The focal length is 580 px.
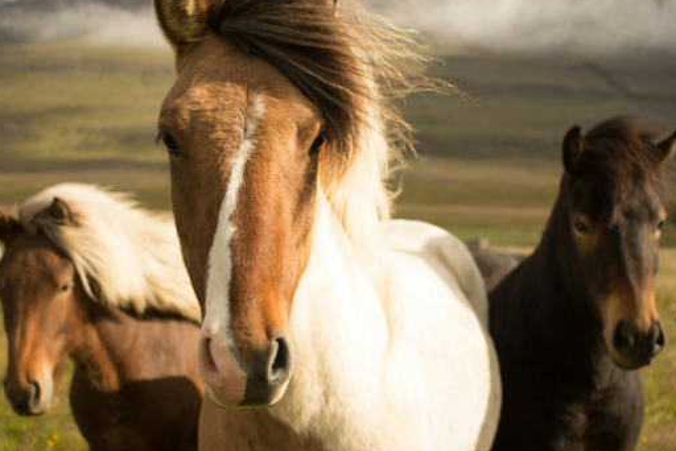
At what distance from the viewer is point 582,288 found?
112 inches

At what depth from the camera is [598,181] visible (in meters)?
2.81

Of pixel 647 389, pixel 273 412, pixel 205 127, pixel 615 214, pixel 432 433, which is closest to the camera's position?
pixel 205 127

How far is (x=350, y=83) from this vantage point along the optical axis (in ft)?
5.31

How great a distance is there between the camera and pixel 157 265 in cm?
392

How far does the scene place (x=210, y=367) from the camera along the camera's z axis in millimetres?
1251

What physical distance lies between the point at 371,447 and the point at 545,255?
180cm

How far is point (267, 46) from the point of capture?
1.58 metres

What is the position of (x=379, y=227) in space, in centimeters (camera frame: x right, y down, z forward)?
(14, 0, 205)

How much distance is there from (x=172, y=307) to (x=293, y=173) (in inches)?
106

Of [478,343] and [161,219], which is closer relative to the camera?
[478,343]

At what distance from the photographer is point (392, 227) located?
375 centimetres

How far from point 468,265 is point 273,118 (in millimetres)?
2245

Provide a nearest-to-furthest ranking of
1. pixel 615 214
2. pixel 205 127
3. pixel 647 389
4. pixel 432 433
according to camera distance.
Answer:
pixel 205 127
pixel 432 433
pixel 615 214
pixel 647 389

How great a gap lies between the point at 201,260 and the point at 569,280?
2.13m

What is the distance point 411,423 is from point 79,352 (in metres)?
2.44

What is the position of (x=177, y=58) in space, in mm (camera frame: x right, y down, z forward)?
(-520, -542, 1836)

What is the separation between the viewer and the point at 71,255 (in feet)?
11.6

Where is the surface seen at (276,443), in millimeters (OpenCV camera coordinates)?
(-186, 650, 1747)

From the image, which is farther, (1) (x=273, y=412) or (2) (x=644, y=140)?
(2) (x=644, y=140)

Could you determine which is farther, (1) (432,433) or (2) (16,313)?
(2) (16,313)

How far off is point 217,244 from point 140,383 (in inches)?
101

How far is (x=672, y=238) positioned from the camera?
43.3 m
